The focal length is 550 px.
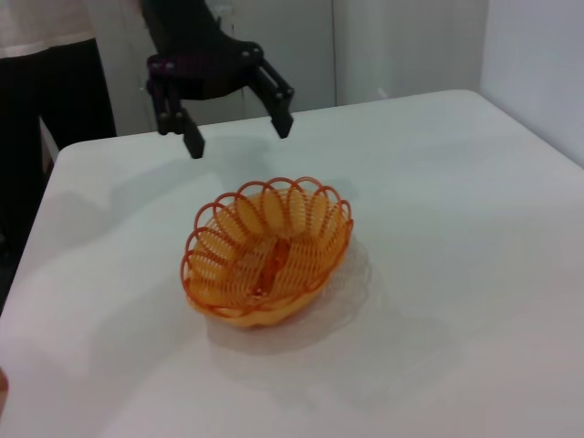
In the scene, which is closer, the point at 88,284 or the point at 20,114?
the point at 88,284

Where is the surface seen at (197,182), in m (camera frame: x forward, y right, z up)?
(0.659, -0.120, 0.045)

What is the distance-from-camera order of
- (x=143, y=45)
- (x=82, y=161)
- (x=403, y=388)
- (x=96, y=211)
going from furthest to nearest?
(x=143, y=45), (x=82, y=161), (x=96, y=211), (x=403, y=388)

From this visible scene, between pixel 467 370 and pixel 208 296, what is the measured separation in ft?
0.678

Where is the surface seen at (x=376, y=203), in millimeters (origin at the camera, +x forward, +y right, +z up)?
(604, 85, 19)

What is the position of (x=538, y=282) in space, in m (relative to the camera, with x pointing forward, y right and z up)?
(0.485, 0.209, -0.054)

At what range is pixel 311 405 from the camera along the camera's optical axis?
388 millimetres

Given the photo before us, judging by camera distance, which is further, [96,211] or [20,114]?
[20,114]

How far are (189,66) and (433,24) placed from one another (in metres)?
0.849

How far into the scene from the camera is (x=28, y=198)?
1.477m

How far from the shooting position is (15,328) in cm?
46.7

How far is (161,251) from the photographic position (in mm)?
547

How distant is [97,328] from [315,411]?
0.199 metres

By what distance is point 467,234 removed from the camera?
548 mm

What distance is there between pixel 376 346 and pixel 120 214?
1.074 ft

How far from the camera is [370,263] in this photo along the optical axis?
51.7 centimetres

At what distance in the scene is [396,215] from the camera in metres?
0.582

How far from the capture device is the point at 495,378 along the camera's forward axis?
0.401 meters

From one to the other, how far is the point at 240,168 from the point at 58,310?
0.926 ft

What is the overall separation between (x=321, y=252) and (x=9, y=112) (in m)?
1.090

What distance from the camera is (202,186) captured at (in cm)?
65.2

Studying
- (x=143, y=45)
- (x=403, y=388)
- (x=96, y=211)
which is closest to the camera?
(x=403, y=388)

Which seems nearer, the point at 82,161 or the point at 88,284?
the point at 88,284
